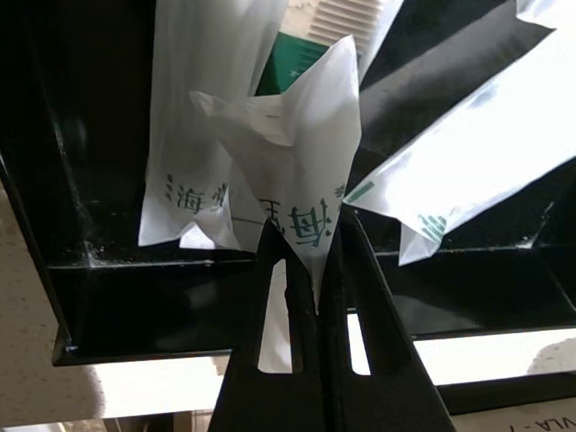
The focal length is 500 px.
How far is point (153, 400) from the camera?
278mm

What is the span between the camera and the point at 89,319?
7.31 inches

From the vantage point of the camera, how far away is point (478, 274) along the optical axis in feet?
0.733

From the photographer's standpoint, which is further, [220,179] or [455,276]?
[455,276]

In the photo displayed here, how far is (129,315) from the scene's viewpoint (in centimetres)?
19.0

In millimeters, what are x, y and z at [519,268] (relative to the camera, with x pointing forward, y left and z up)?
(227, -103, -24)

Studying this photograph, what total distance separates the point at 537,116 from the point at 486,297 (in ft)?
0.252

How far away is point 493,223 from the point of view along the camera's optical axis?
22.5 centimetres

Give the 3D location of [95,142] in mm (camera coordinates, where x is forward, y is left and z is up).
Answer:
(178, 70, 26)

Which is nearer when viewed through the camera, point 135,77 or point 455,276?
point 135,77

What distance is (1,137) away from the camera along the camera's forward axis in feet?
0.391

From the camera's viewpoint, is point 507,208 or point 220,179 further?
point 507,208

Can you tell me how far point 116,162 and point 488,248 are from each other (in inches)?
6.58

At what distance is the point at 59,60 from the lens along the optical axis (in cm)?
15.8

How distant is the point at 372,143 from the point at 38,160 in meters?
0.118

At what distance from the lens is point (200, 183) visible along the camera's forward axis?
0.176 metres

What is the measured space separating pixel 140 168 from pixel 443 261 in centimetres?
13.7

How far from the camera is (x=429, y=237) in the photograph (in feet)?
0.664

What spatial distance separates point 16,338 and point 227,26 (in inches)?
7.11

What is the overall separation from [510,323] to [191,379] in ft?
0.540

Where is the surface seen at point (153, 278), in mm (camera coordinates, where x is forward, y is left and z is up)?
(205, 57, -26)
